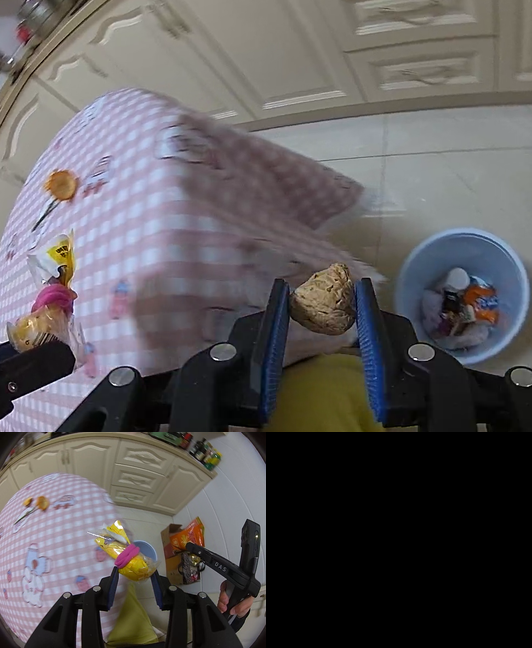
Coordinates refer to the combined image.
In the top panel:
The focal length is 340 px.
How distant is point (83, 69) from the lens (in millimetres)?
1053

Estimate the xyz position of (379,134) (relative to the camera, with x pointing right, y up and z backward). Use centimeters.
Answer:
(35.2, 25.8, -100.1)

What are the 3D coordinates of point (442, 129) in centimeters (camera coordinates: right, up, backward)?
(52.2, 26.1, -89.2)

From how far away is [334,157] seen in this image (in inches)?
41.62

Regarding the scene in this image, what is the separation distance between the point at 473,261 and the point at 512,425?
26.94 inches

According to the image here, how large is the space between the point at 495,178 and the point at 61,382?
994 mm

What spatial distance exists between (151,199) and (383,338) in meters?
0.223

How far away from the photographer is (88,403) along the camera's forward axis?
6.1cm

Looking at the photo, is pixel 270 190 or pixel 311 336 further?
pixel 270 190

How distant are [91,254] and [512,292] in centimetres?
67.1

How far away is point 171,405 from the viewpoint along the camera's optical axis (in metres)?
0.069

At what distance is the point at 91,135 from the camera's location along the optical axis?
0.401 m

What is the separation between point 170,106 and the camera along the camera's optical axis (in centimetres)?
34.0

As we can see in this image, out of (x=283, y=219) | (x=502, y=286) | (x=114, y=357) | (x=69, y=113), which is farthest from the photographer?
(x=69, y=113)

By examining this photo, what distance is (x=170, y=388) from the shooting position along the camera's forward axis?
0.073m

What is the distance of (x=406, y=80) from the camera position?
83.6cm

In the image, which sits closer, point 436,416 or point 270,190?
point 436,416

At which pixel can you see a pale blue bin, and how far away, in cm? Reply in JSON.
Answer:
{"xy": [464, 294], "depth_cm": 65.7}
